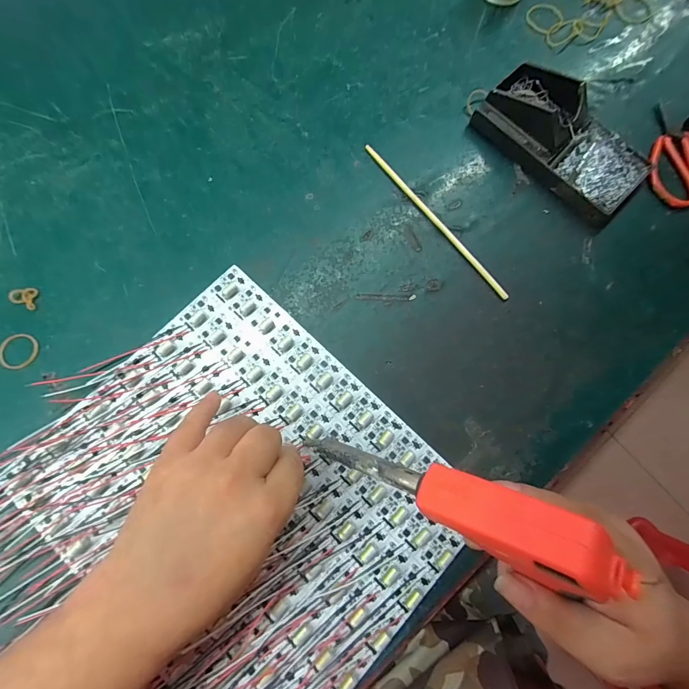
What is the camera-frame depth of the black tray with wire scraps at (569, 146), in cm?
33.3
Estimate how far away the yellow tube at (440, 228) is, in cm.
33.1
